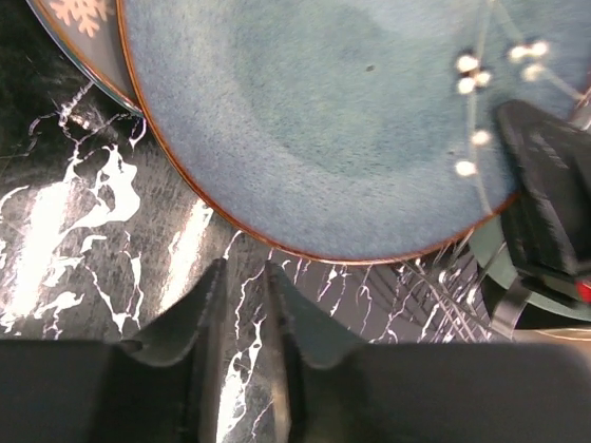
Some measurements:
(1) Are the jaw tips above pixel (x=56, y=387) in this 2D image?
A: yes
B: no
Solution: A
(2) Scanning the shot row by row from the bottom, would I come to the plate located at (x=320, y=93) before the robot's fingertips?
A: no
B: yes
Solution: A
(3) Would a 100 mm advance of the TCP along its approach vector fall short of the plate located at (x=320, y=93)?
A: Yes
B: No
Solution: B
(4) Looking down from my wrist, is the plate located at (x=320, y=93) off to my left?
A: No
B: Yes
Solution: A
